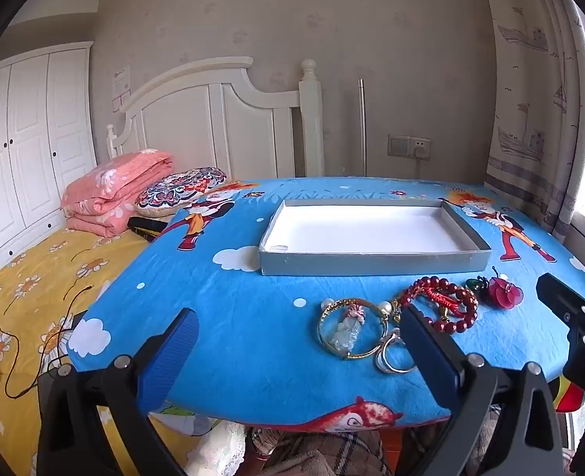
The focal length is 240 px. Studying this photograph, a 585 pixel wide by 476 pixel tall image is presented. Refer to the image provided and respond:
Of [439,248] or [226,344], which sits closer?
[226,344]

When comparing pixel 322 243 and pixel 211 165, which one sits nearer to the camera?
pixel 322 243

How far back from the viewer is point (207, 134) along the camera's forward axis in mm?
1048

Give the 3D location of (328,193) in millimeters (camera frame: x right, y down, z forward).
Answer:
(79, -99, 526)

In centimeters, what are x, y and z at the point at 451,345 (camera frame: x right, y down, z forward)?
(5.7, 3.8, 6.7)

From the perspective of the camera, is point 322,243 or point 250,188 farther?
point 250,188

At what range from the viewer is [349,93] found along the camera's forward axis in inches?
32.06

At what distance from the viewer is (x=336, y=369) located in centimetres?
16.7

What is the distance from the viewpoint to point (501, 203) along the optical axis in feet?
1.461

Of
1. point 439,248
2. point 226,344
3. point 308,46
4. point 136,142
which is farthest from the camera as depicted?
point 136,142

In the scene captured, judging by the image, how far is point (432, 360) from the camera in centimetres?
6.9

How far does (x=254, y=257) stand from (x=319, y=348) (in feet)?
0.537

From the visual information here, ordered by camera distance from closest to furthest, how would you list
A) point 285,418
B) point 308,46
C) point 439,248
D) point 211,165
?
point 285,418
point 439,248
point 308,46
point 211,165

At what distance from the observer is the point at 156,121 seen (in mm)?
1113

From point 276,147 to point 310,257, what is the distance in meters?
0.821

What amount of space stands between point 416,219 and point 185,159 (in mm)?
1166

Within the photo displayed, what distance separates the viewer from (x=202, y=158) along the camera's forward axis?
3.662 feet

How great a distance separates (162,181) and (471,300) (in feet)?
3.313

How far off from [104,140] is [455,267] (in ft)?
7.367

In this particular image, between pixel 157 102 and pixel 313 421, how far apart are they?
1.487 m

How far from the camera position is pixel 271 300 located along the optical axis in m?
0.245

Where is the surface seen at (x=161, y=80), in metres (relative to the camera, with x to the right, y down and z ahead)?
(-0.700, -0.833, 0.953)

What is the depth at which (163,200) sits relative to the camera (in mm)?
720
